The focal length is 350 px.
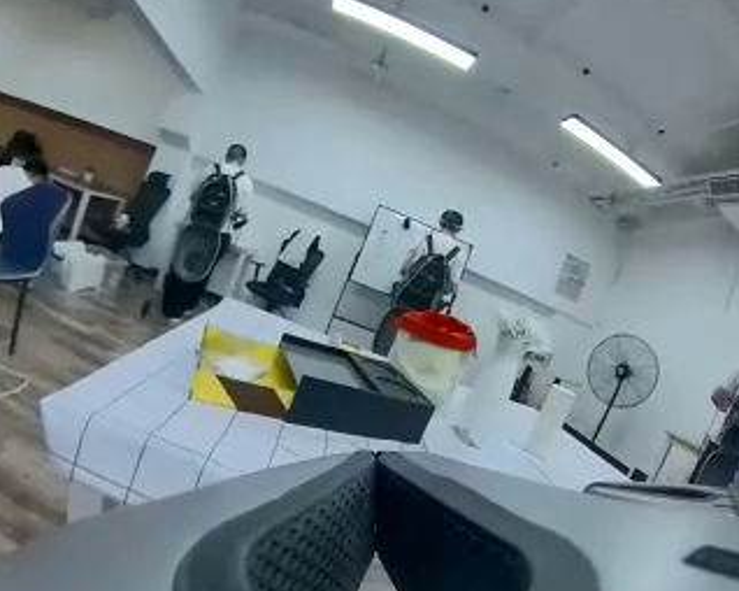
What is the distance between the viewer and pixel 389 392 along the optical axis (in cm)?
59.0

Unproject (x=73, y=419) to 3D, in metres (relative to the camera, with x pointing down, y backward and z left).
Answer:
(0.136, -0.302, 0.316)

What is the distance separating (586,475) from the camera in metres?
0.734

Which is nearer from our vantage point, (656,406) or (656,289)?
(656,406)

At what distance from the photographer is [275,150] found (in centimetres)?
361.3

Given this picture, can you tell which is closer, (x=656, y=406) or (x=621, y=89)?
(x=621, y=89)

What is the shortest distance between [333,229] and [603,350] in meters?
3.390

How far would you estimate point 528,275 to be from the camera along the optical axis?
418.2 centimetres

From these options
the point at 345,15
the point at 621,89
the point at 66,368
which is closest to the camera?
the point at 66,368

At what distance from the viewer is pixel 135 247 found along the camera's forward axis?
10.679 feet

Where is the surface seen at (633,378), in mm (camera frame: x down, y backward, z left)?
(949, -3347, -2941)

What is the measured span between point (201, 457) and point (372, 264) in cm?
350.2

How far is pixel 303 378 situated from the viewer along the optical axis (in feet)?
1.642

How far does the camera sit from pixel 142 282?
3.284 metres

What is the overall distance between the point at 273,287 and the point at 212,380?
3.185 meters

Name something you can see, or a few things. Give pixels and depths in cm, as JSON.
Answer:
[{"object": "container", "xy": [359, 392], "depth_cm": 53.7}]

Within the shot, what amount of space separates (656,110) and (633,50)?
754 millimetres

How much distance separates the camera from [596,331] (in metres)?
4.408
